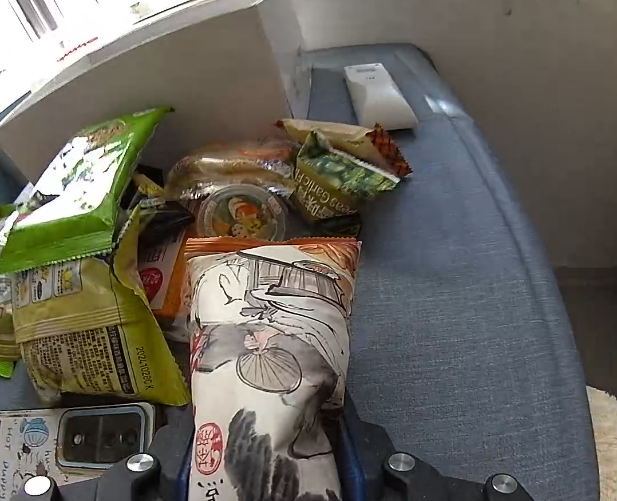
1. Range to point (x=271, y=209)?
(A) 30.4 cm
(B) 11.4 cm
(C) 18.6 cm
(C) 18.6 cm
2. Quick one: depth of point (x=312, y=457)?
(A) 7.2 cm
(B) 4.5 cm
(A) 7.2 cm
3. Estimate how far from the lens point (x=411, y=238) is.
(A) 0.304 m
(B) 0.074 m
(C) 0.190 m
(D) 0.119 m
(C) 0.190 m
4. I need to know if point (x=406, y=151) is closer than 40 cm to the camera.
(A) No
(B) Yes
(B) Yes
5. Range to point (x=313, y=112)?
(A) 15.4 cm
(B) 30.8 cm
(B) 30.8 cm
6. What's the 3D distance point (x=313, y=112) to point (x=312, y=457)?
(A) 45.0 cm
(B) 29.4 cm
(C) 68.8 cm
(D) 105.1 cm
(B) 29.4 cm
